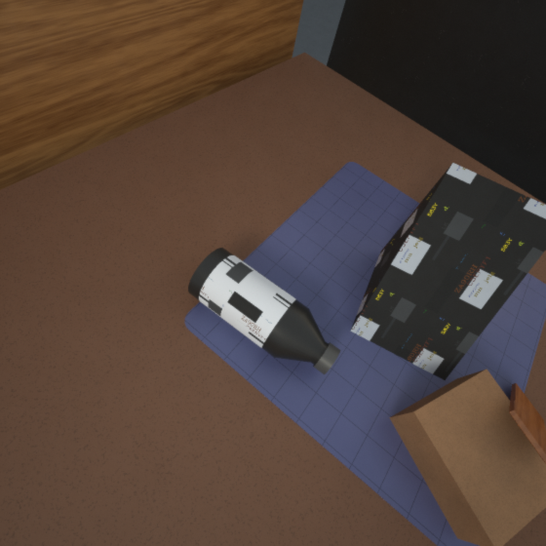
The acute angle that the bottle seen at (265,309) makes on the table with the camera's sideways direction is 35 degrees.
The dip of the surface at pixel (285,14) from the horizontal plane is 90 degrees.
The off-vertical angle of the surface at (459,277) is 40 degrees.
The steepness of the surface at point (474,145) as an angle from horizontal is 90 degrees.
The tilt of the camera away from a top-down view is 31 degrees.
